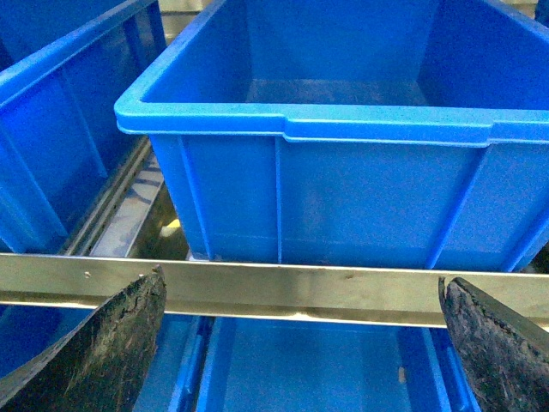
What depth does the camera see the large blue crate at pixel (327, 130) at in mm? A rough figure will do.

201 mm

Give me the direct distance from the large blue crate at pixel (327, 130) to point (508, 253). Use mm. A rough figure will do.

204 mm

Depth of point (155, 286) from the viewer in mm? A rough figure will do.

94 mm

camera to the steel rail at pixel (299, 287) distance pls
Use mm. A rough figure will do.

293 mm

